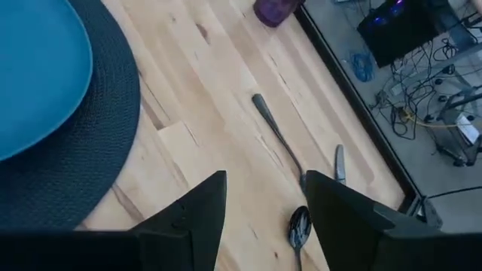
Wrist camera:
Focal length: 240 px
Operator: Relative to the gripper, how far over to the left or right is the spoon at <300, 221> (mm)? No need to be exact. Number only. Use signs: + is left.
Robot: -65
Operator: Would moving the gripper 310 mm in its pointing direction leave it still before the spoon at <300, 221>?
Robot: nope
